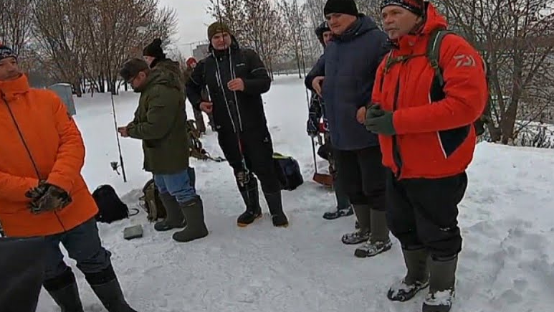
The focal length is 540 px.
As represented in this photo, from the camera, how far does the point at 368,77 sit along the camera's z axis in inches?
145

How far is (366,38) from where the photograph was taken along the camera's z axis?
367cm

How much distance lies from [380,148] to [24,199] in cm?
205

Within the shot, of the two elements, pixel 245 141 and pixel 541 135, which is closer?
pixel 245 141

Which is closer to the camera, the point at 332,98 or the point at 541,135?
the point at 332,98

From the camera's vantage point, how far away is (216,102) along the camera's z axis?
184 inches

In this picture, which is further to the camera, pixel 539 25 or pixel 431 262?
pixel 539 25

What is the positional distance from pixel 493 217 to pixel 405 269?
919 millimetres

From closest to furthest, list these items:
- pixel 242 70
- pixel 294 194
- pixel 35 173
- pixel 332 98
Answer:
1. pixel 35 173
2. pixel 332 98
3. pixel 242 70
4. pixel 294 194

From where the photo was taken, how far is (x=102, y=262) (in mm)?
3102

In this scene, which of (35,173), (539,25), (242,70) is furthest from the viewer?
(539,25)

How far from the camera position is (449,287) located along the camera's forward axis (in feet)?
10.1

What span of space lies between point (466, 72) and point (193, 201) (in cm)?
265

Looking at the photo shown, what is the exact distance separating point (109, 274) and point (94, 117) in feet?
41.6

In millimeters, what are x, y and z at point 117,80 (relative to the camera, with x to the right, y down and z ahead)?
(-7221, -3429, 24394)

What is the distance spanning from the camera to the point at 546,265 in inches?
124

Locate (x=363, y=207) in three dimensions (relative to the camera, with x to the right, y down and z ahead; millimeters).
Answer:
(651, 387, 4117)

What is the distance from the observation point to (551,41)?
9.24 m

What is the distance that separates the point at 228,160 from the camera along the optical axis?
4915 millimetres

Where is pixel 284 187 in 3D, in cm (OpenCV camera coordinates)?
(7, 31, 547)

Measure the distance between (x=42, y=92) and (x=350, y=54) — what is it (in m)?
1.97

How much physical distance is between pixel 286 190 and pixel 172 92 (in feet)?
6.01

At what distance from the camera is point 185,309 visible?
3.48 metres
